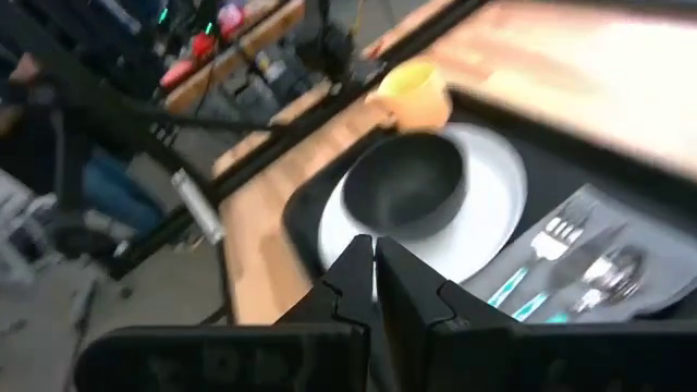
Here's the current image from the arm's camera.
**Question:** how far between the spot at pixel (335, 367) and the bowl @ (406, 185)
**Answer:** 43.9 cm.

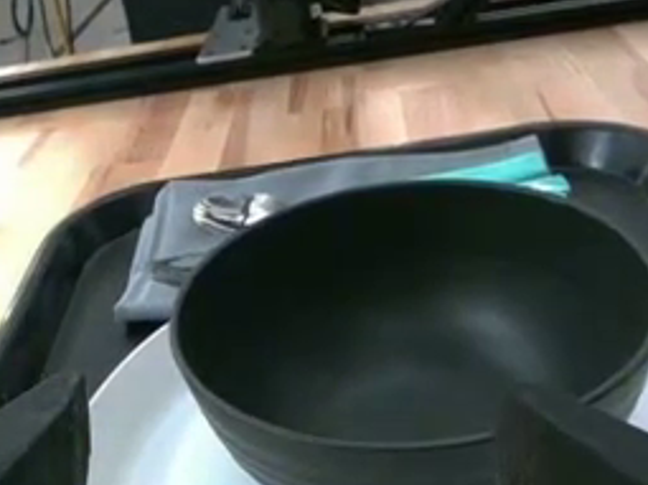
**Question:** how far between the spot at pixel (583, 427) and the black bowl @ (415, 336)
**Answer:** 25.0 cm.

